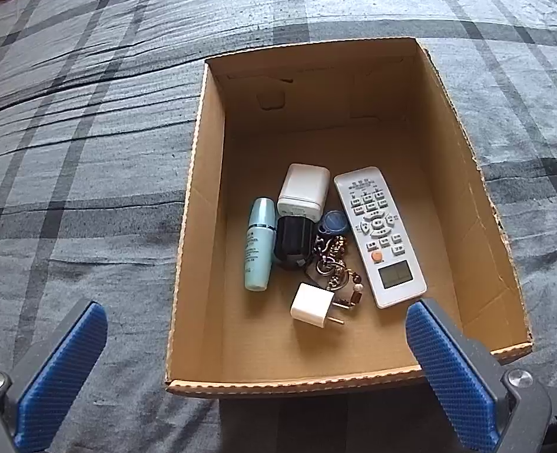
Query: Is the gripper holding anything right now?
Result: No, its jaws are open and it isn't holding anything.
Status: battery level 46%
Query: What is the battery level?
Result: The battery level is 46%.
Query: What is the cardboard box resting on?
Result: The cardboard box is resting on grey checked fabric.
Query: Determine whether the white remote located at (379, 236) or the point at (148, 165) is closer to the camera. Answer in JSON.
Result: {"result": "white remote located at (379, 236)"}
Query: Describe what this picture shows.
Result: A few small items, including a white remote, a teal bottle and a white plug, sit in an open cardboard box on grey checked fabric, with blue-padded gripper jaws at either side.
